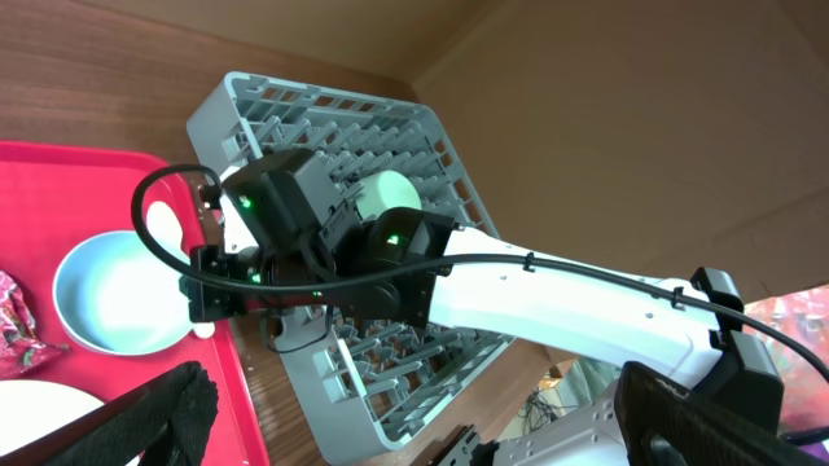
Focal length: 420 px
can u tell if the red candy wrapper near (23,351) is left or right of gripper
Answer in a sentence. Compared with the jaws, the red candy wrapper near (23,351) is off to the left.
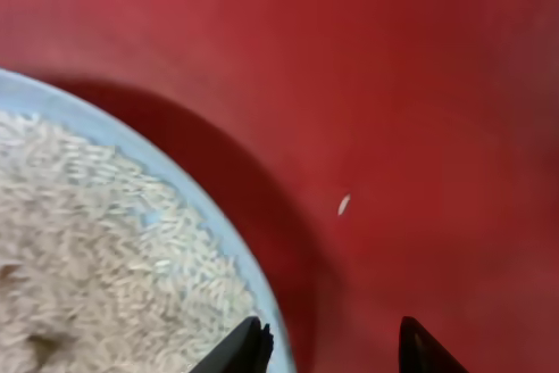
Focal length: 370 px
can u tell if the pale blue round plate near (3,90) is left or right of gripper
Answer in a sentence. Compared with the jaws, the pale blue round plate near (3,90) is off to the left.
